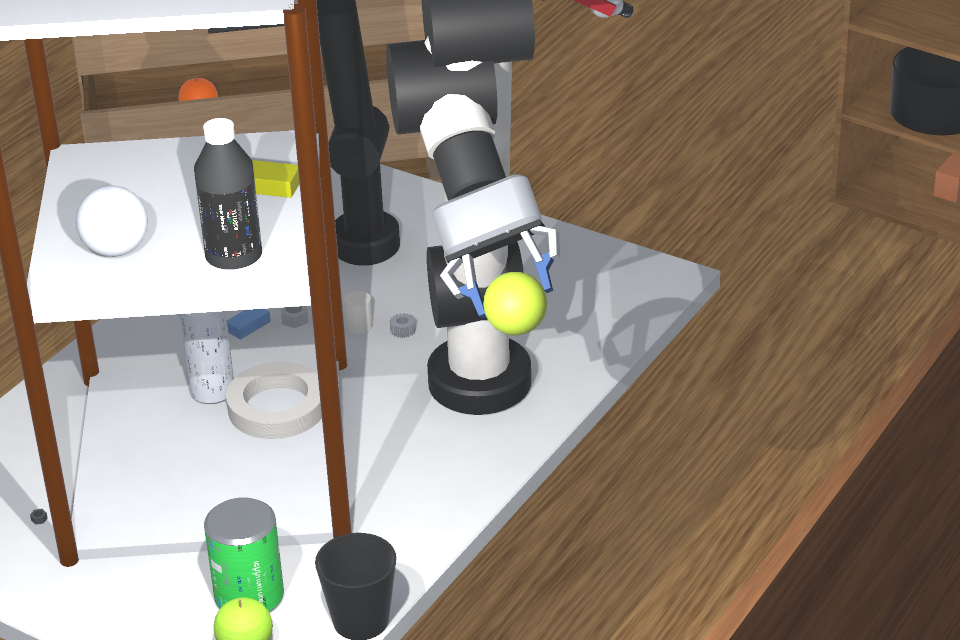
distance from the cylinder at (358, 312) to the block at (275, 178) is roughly 0.4 metres
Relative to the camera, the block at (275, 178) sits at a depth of 2.3 metres.
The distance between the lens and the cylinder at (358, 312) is 2.7 metres.
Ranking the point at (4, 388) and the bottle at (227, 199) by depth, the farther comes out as the point at (4, 388).
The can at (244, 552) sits 2.2 metres from the camera.
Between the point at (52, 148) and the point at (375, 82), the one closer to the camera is the point at (52, 148).
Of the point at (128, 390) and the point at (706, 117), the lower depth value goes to the point at (128, 390).
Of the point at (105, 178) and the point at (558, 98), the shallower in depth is the point at (105, 178).
